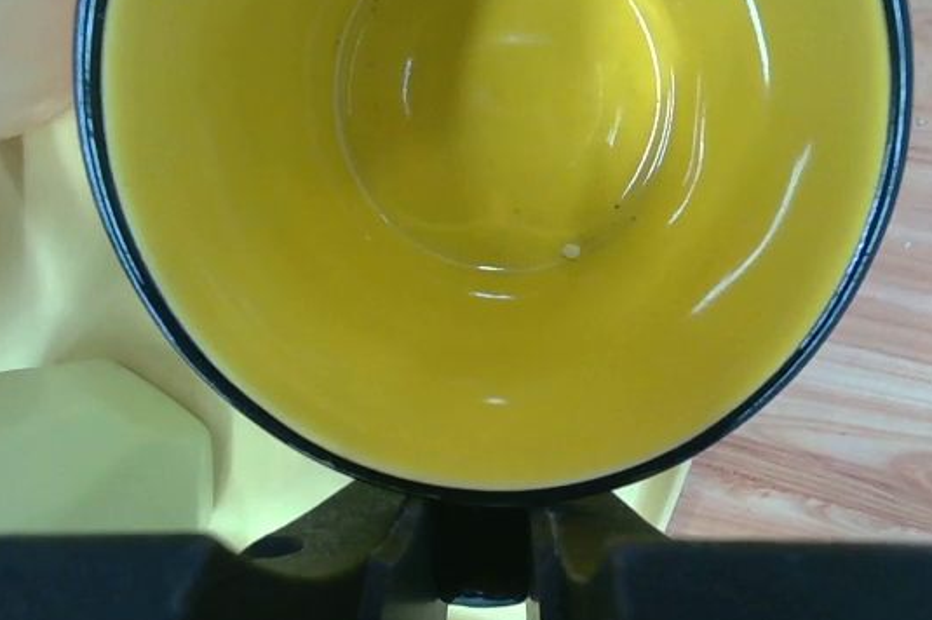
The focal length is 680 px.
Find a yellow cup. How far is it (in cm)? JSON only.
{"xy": [499, 204], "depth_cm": 14.0}
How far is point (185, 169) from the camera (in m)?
0.088
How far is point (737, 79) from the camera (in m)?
0.104
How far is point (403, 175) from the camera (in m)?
0.136
